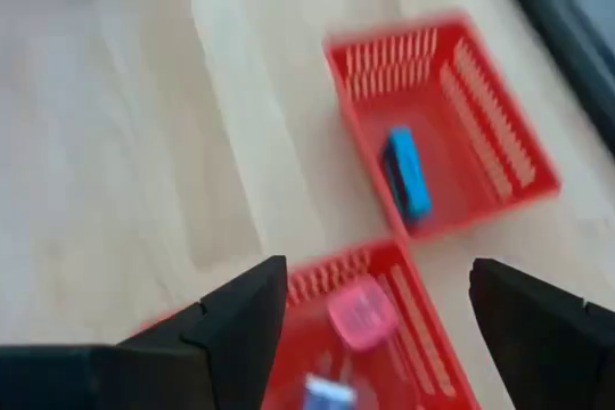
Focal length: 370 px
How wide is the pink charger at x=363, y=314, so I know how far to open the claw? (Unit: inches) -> 1.3 inches
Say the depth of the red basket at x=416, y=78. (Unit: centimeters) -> 30.1 centimeters
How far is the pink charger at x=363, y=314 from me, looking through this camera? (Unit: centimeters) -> 20.5 centimeters
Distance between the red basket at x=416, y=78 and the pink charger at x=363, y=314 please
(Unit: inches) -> 7.8 inches
